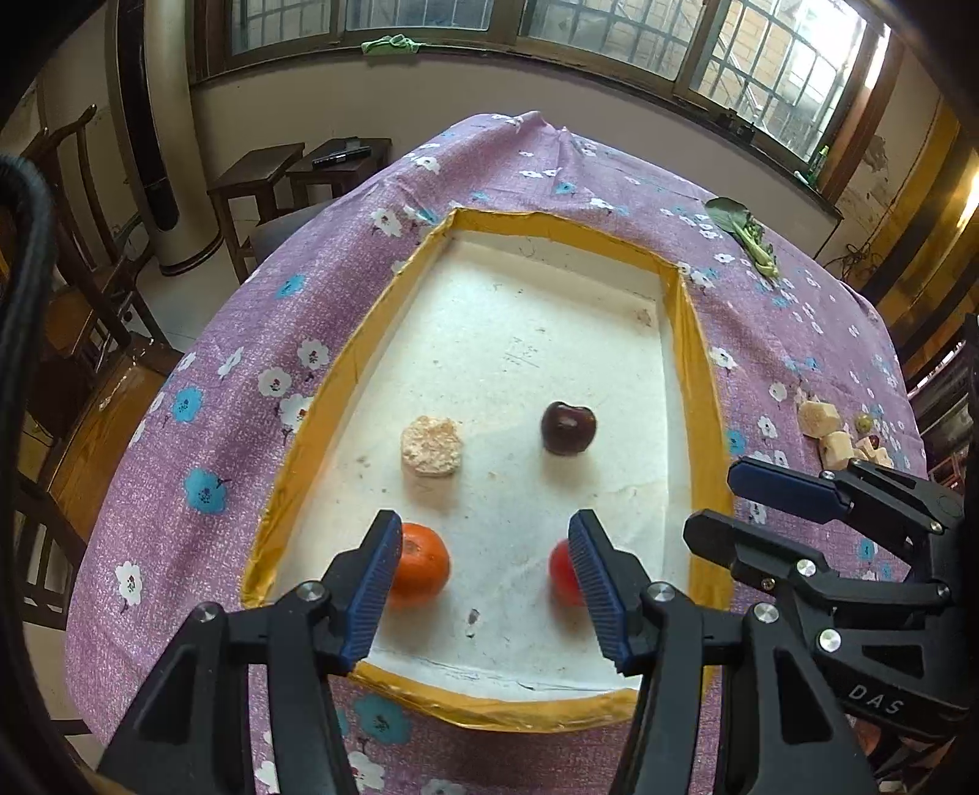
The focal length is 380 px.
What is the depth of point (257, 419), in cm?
17.0
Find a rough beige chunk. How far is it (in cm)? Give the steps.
Pixel: (429, 443)
Edge pixels: (401, 446), (461, 446)
Span in pixels = 461 - 401 = 60 px
Actual span ≈ 2.9 cm
Depth = focal length × actual span / span in pixels = 380 × 2.9 / 60 = 18.4 cm
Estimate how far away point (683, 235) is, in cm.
38.2
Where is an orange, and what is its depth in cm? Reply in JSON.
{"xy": [423, 570], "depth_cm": 13.4}
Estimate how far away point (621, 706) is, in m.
0.104
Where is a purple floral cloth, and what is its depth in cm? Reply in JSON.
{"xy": [175, 531], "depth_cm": 13.0}
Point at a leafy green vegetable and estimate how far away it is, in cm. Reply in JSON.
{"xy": [729, 213], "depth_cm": 43.5}
